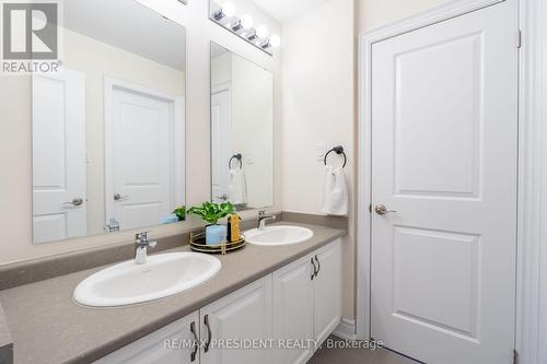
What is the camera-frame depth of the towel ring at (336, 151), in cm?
179.1
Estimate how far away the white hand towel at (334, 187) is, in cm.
174.7
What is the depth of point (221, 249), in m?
1.277
